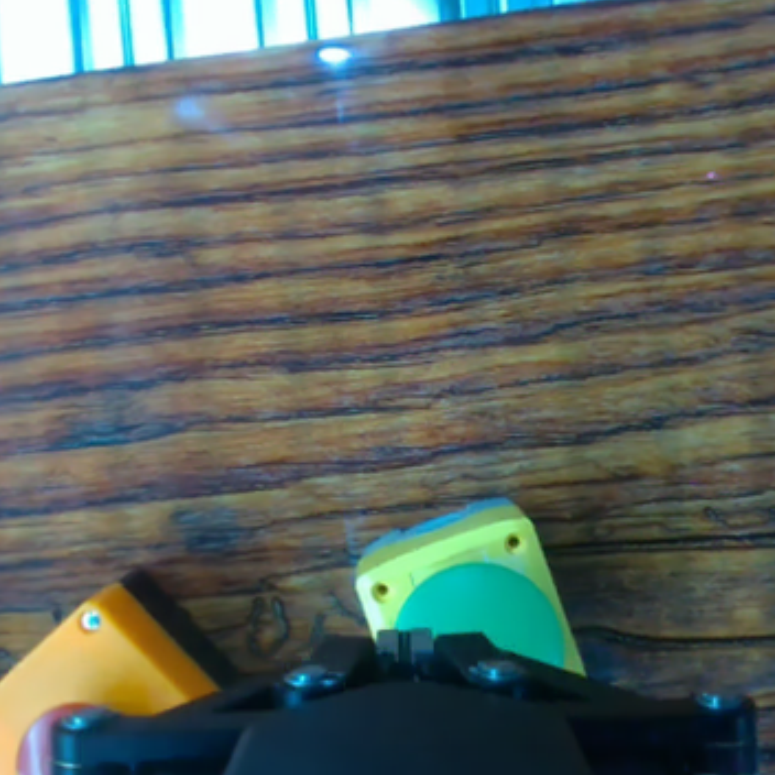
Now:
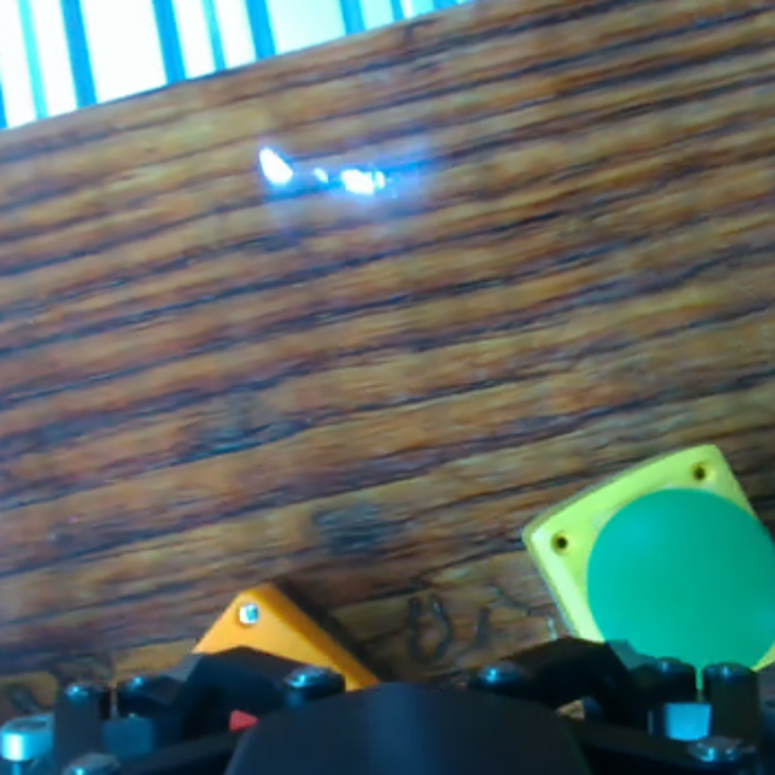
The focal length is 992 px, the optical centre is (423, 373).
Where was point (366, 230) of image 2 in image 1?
[255, 247]
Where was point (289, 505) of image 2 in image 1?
[152, 501]
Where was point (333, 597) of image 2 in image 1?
[184, 590]
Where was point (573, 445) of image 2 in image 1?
[422, 477]
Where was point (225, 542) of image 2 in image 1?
[88, 529]
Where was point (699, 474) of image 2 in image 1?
[512, 543]
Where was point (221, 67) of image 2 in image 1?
[129, 60]
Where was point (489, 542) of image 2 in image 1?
[333, 556]
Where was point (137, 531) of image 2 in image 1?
[6, 509]
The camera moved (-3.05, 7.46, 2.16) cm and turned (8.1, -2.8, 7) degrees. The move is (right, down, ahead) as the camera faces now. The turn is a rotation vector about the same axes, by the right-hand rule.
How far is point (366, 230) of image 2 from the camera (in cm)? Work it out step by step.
Same point in image 1: (255, 247)
Lens distortion: small
Corrected for the turn = (255, 247) rotated by (-8.1, 2.8, -7) degrees = (300, 406)
Shift in y = 406 - 230 = 176 px
Pixels from centre = 406 - 373 = 33 px
Depth = (focal length * move down - pixels from centre * move ahead) / shift = (992 * 7.46 - 33 * 2.16) / 176 = (7400.32 - 71.28) / 176 = 7329.04 / 176 = 41.6 cm
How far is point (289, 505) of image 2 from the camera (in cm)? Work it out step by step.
Same point in image 1: (152, 501)
Lens distortion: small
Corrected for the turn = (152, 501) rotated by (-8.1, 2.8, -7) degrees = (222, 675)
Shift in y = 675 - 505 = 170 px
Pixels from centre = 675 - 373 = 302 px
Depth = (focal length * move down - pixels from centre * move ahead) / shift = (992 * 7.46 - 302 * 2.16) / 170 = (7400.32 - 652.32) / 170 = 6748 / 170 = 39.7 cm
